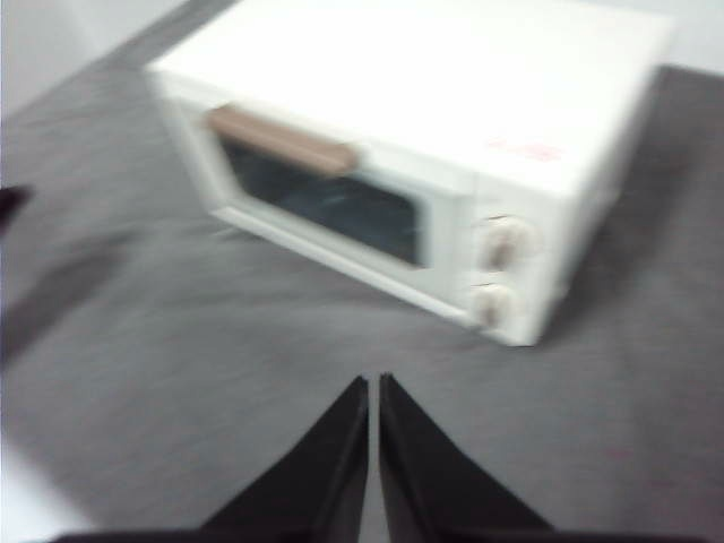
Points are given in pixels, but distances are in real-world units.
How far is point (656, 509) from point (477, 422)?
137 mm

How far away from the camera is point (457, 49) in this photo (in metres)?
0.391

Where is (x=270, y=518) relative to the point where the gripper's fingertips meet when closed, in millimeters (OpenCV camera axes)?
(-14, 4, -55)

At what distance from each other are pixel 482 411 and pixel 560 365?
0.081m

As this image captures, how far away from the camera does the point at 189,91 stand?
430 millimetres

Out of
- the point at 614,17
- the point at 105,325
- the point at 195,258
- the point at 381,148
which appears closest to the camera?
the point at 381,148

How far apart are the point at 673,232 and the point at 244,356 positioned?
442 millimetres

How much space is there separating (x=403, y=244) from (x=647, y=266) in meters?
0.250

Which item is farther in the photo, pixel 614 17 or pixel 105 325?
pixel 105 325

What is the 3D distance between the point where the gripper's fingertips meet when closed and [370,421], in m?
0.322

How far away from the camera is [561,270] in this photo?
0.398 meters

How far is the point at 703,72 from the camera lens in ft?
2.187

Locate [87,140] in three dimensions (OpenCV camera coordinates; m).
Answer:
(-0.404, -0.185, 0.731)

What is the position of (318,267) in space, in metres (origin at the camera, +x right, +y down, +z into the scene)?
(-0.056, -0.003, 0.541)

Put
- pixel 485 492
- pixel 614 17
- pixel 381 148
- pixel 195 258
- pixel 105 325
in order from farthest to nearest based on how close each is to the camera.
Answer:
pixel 195 258 > pixel 105 325 > pixel 614 17 > pixel 381 148 > pixel 485 492

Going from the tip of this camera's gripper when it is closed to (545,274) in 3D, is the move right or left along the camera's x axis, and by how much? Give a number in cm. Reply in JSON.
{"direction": "right", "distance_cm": 11.7}

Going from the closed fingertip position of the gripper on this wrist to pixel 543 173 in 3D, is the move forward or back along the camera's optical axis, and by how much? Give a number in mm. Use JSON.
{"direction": "forward", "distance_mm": 179}

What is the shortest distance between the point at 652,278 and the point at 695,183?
147 millimetres

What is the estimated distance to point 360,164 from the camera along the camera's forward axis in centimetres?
37.2

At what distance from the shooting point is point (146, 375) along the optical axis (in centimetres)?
48.3

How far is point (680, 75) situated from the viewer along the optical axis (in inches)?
26.34

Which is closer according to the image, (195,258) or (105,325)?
(105,325)

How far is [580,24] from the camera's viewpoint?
1.287 ft

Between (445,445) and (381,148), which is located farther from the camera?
(381,148)

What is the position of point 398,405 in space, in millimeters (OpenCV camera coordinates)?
(6, 27, 103)

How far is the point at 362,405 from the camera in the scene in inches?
4.14

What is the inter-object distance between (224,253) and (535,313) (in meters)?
0.344
